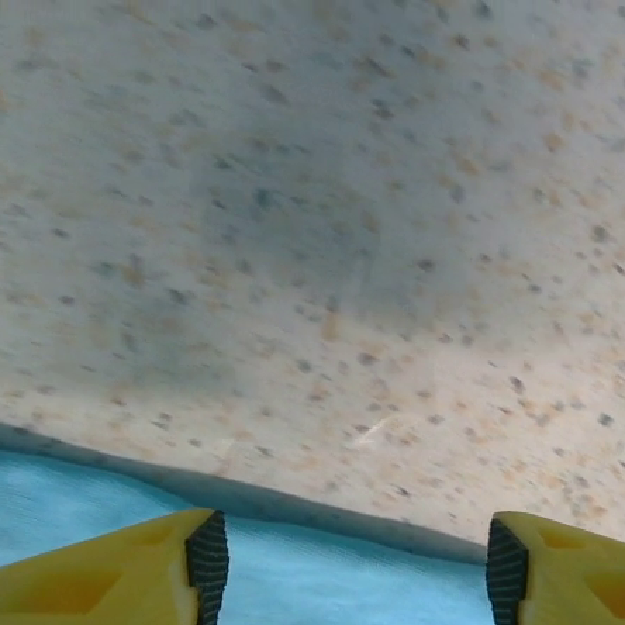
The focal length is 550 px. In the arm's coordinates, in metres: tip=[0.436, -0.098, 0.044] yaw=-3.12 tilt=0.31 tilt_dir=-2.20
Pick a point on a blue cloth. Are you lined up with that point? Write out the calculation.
Blue cloth: at (325, 604)
Spot straight below the gripper: (328, 458)
Offset right in the picture ≈ -0.001 m
Offset up in the picture ≈ -0.039 m
Picture right, in the arm's axes = (cos(yaw), sin(yaw)) = (cos(-3.12), sin(-3.12)) = (-1.000, -0.022)
Picture up, in the arm's axes = (-sin(yaw), cos(yaw)) = (0.022, -1.000)
Move = offset right × picture right + offset up × picture up = -0.001 × (-1.000, -0.022) + (-0.039) × (0.022, -1.000) = (0.000, 0.039) m
New position = tip + move = (0.436, -0.098) + (0.000, 0.039) = (0.436, -0.059) m
Length of the move = √(0.000² + 0.039²) = 0.039 m
Lined up (within 0.02 m)? 0.039 ≥ 0.02, so no
